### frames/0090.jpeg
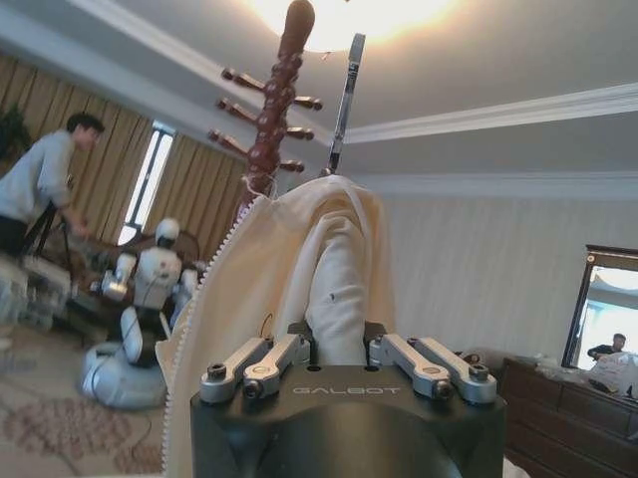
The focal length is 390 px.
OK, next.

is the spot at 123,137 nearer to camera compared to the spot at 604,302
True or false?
false

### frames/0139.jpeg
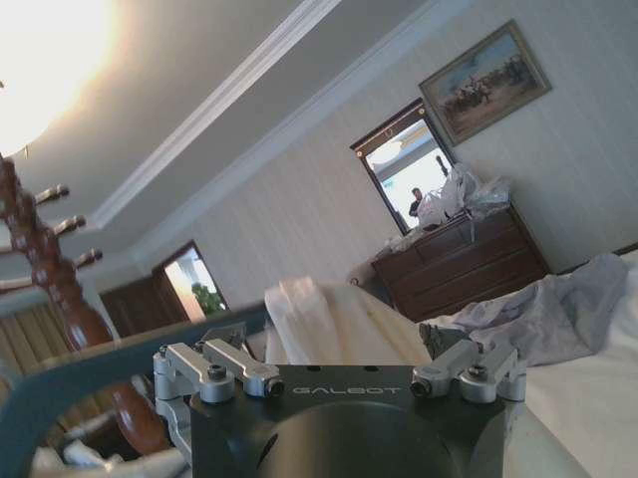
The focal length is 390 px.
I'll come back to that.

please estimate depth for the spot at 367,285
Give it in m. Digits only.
3.22

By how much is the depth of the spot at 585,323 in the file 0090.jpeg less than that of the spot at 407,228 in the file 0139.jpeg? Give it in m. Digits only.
0.63

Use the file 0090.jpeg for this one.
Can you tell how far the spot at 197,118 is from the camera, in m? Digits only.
4.32

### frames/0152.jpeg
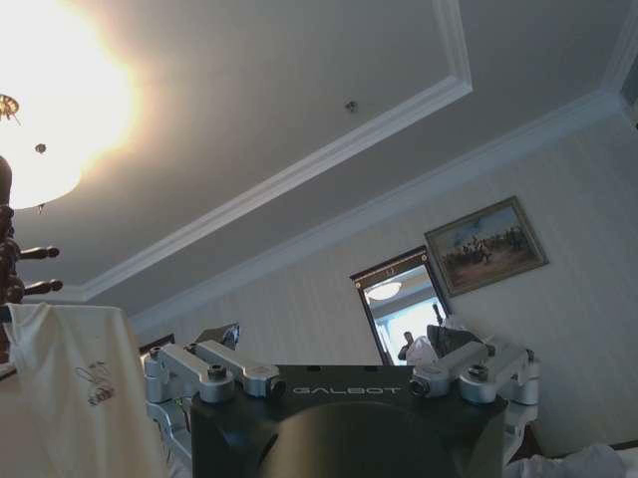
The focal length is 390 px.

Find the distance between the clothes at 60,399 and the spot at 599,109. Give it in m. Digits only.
3.84

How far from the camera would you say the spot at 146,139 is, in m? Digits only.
2.25

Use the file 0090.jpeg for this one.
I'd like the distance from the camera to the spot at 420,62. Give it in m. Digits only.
2.57

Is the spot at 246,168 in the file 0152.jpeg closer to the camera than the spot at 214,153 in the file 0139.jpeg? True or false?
true

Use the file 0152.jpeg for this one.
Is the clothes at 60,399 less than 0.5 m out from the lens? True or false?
false

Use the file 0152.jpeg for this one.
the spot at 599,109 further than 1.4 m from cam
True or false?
true

